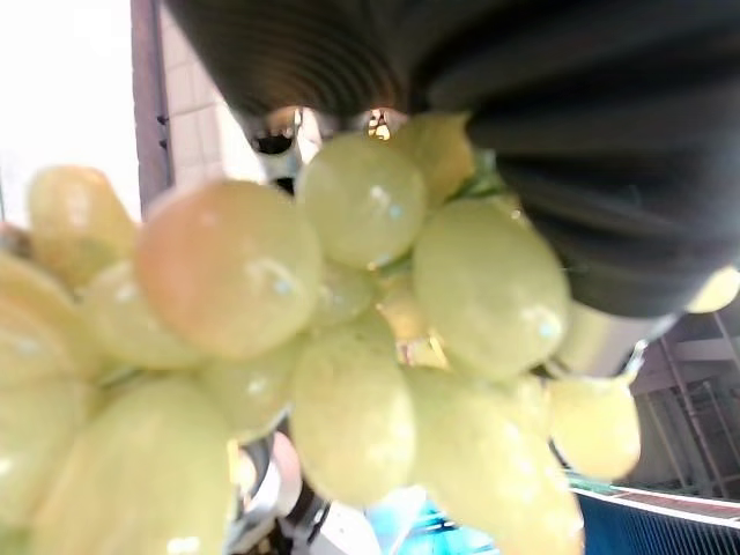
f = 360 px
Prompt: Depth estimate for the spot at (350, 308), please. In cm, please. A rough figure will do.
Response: The camera is 8 cm from the spot at (350, 308).

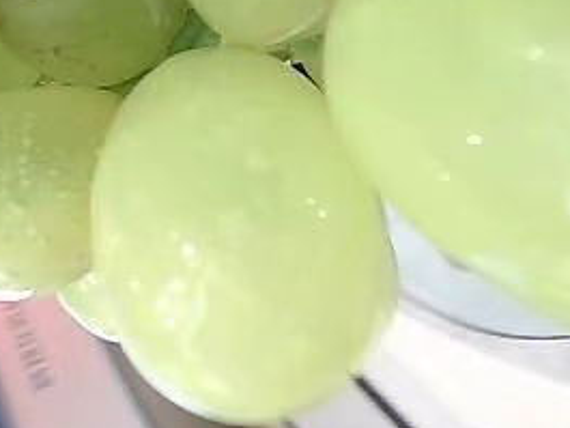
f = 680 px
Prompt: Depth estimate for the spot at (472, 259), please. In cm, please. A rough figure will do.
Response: The camera is 8 cm from the spot at (472, 259).

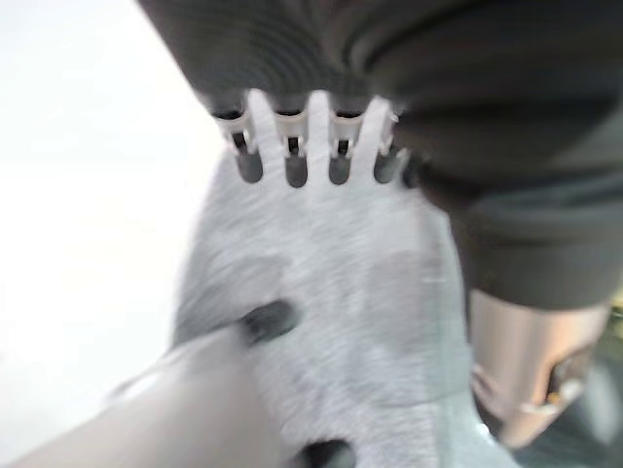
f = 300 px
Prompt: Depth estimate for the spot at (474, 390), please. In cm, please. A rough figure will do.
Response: The camera is 11 cm from the spot at (474, 390).

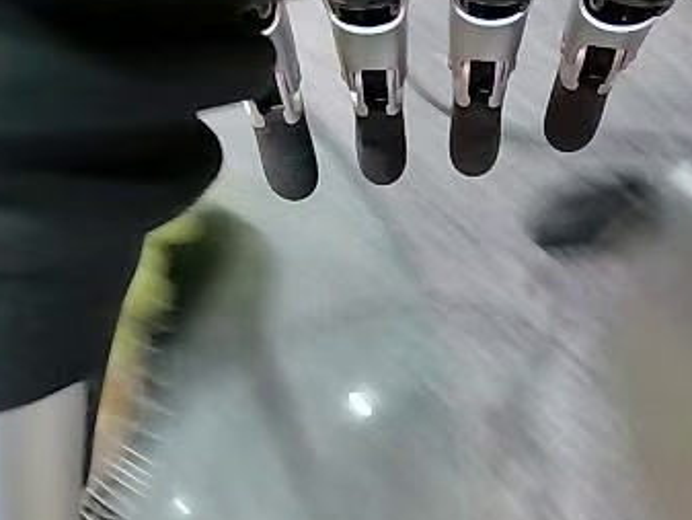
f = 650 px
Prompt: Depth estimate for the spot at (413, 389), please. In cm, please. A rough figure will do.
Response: The camera is 66 cm from the spot at (413, 389).

